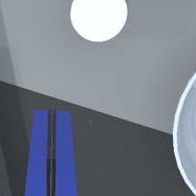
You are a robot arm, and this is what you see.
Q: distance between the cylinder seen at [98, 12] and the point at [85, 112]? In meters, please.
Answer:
0.108 m
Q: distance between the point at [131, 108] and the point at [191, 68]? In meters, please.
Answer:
0.063 m
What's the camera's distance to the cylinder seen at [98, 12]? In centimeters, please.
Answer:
23.4 cm
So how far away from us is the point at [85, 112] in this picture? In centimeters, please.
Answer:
31.3 cm
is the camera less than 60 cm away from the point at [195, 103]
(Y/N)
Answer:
Y
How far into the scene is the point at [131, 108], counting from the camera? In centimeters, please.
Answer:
31.5 cm
